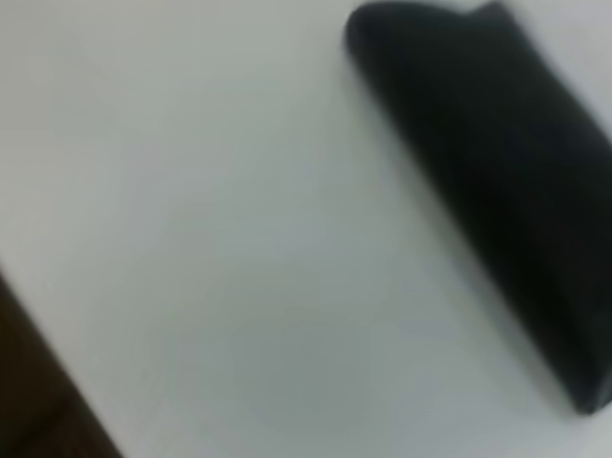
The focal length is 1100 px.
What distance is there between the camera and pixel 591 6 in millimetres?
434

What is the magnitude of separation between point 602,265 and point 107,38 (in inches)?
8.66

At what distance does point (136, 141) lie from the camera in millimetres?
431

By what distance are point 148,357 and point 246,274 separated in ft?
0.146

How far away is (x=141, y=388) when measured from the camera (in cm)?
38.8

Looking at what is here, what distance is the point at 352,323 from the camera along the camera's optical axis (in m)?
0.389

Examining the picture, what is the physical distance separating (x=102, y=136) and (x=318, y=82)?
8.5 cm

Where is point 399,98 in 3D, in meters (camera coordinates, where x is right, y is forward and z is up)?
(0.033, 0.390, 0.046)

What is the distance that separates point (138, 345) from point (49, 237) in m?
0.056

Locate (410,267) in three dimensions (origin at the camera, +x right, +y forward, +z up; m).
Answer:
(0.037, 0.394, -0.014)

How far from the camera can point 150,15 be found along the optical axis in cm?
45.5

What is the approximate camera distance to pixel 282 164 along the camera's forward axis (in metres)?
0.418

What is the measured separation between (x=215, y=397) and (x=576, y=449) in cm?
12.4

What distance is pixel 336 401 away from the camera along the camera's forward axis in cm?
37.8

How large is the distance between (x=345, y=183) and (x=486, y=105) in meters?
0.064

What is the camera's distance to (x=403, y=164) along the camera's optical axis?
410 mm

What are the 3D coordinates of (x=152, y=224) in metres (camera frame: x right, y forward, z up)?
(-0.056, 0.414, 0.002)

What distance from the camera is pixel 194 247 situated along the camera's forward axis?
1.340 feet
